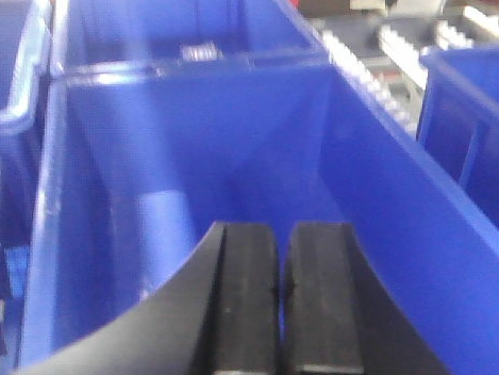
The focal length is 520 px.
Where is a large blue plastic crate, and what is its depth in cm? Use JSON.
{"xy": [134, 11], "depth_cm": 100.0}
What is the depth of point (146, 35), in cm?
102.5
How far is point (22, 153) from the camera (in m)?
0.500
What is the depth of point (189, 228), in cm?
63.5
